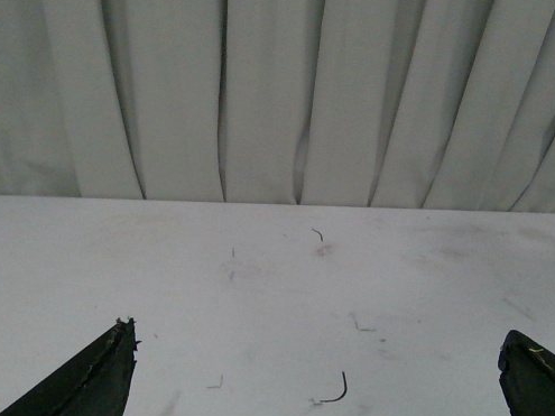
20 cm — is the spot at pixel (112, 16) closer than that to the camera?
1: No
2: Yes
1
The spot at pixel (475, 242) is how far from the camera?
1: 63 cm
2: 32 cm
1
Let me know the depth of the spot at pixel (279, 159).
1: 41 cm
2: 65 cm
2
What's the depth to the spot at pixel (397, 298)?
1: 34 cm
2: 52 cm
2
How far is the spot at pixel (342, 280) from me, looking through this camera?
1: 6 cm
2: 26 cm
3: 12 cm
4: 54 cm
4
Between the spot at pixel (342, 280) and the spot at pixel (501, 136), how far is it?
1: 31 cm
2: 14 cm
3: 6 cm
1
